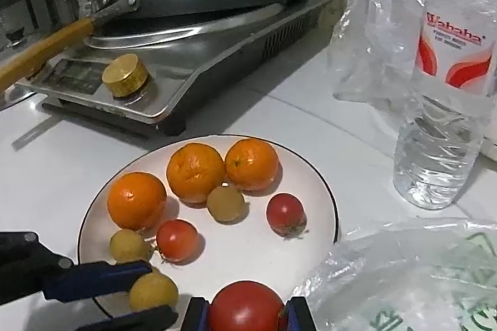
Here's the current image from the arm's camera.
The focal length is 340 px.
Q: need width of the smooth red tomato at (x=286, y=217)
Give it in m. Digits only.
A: 0.025
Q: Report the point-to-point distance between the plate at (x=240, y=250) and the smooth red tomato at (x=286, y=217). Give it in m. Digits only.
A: 0.039
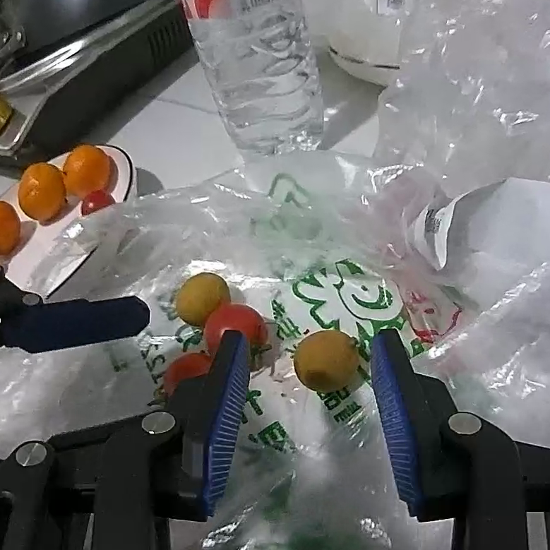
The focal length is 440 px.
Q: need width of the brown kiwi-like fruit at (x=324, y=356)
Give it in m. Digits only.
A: 0.025
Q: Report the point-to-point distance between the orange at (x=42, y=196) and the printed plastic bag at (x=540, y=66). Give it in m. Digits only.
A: 0.317
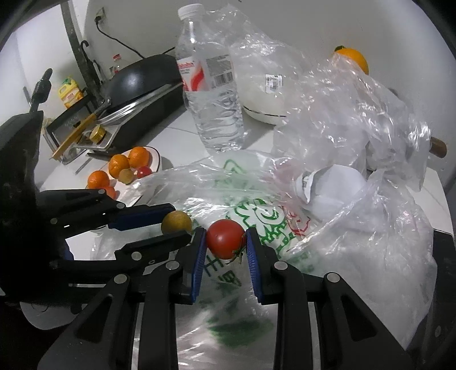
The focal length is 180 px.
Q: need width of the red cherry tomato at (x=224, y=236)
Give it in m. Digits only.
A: 0.024
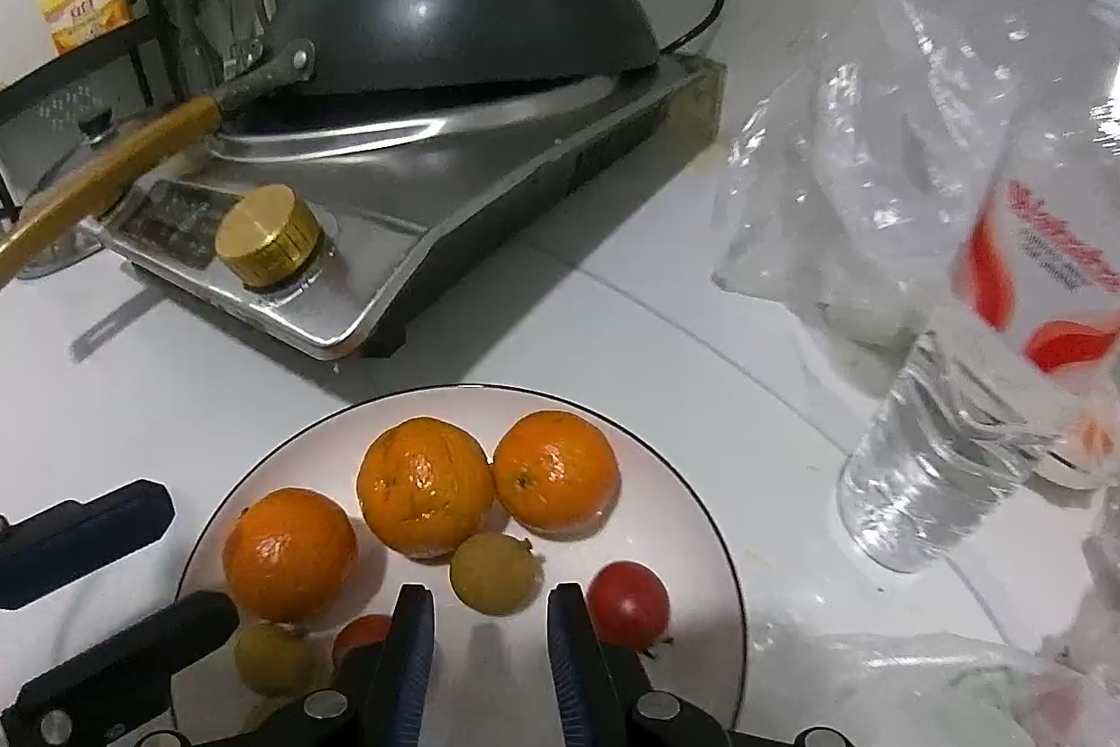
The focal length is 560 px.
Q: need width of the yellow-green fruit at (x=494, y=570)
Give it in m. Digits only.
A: 0.027
